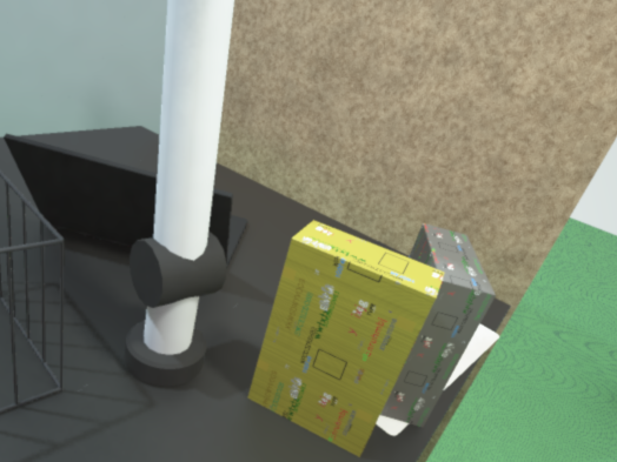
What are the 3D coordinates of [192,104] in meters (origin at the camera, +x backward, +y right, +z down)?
(-0.446, -0.106, -0.115)

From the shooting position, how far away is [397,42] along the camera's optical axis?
3.739 ft

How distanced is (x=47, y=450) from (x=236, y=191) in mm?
791

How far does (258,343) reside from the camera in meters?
0.67

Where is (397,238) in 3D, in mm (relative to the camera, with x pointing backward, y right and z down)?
(-1241, 220, 20)

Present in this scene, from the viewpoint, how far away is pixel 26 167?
2.242 ft

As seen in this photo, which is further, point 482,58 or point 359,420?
point 482,58

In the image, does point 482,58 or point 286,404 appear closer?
point 286,404

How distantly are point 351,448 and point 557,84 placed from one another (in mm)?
818

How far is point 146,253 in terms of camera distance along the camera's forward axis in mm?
497

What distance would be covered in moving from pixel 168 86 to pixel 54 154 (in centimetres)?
29.8

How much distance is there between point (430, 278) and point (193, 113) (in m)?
0.27

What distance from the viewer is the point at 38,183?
27.98 inches

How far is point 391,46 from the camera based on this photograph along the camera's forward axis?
114.8 cm

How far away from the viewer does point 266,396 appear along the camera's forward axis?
1.832 feet

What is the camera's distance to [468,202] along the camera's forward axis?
113.4 centimetres
